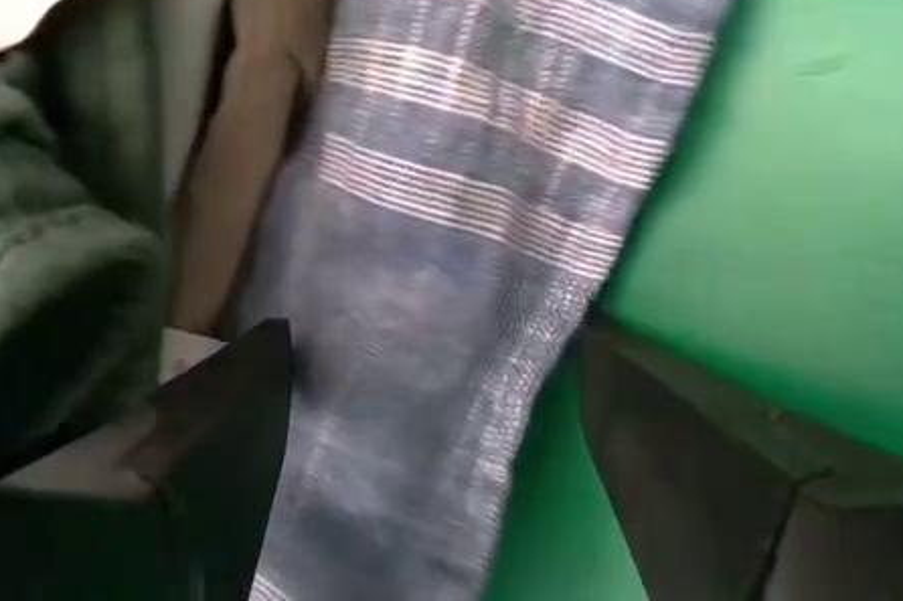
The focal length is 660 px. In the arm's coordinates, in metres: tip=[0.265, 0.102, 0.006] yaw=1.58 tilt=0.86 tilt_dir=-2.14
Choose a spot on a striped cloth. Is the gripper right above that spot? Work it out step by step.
Striped cloth: pixel (432, 377)
Where the gripper would land: (442, 347)
Offset right in the image ≈ 0.001 m
Offset up in the image ≈ -0.004 m
Image right, in the arm's axes = (cos(yaw), sin(yaw)) = (cos(1.58), sin(1.58)) = (-0.009, 1.000)
Image up, in the arm's axes = (-sin(yaw), cos(yaw)) = (-1.000, -0.009)
Move = offset right * image right + offset up * image up = 0.001 * (-0.009, 1.000) + (-0.004) * (-1.000, -0.009) = (0.004, 0.001) m
Goal = tip + move = (0.265, 0.102) + (0.004, 0.001) = (0.269, 0.103) m
Length of the move = sqrt(0.004^2 + 0.001^2) = 0.004 m
Lined up (within 0.02 m)? 0.004 < 0.02, so yes
